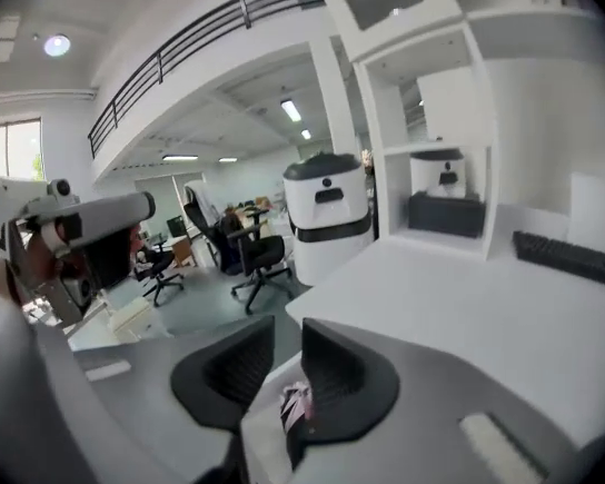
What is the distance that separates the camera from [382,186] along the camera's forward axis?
1.404 ft

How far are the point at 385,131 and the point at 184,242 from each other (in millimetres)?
3147

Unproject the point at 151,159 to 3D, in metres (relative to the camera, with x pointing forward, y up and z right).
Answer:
(3.167, 2.181, -3.969)

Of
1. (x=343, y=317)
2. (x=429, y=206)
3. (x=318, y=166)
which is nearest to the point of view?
(x=343, y=317)

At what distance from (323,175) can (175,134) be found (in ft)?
11.791

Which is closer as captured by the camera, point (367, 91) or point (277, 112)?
point (367, 91)

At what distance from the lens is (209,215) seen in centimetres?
120.8

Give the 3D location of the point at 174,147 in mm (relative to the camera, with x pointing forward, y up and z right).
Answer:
(2806, 2107, -2832)

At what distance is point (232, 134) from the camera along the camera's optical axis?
359.2 centimetres

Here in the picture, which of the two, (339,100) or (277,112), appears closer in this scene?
(339,100)

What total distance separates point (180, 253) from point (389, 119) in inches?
123.40

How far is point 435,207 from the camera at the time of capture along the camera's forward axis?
40.2cm

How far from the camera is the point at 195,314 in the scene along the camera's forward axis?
1349 millimetres

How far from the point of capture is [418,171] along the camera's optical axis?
2.793 feet

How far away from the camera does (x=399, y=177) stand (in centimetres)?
45.4

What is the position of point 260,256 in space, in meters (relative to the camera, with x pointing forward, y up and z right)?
(1.287, -0.115, -0.327)

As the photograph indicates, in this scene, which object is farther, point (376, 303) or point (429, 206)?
point (429, 206)

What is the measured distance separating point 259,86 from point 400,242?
301.9 cm

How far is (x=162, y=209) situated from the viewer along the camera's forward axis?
3975 millimetres

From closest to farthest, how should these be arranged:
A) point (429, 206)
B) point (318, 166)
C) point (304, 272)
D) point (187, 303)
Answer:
1. point (429, 206)
2. point (318, 166)
3. point (304, 272)
4. point (187, 303)

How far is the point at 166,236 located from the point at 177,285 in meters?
3.418

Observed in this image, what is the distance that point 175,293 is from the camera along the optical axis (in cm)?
170.9

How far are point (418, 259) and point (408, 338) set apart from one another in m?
0.219
